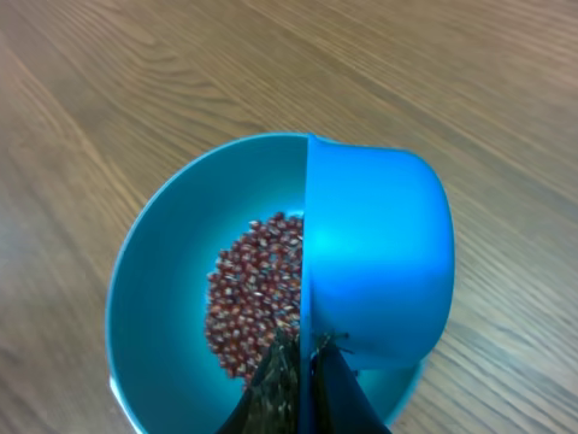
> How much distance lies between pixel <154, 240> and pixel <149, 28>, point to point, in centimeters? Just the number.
31.0
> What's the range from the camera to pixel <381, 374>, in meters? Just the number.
0.207
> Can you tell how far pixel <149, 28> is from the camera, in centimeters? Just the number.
43.8
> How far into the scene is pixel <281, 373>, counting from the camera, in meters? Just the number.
0.072
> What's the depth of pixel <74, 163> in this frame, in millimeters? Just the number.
399
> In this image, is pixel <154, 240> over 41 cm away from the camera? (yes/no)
No.
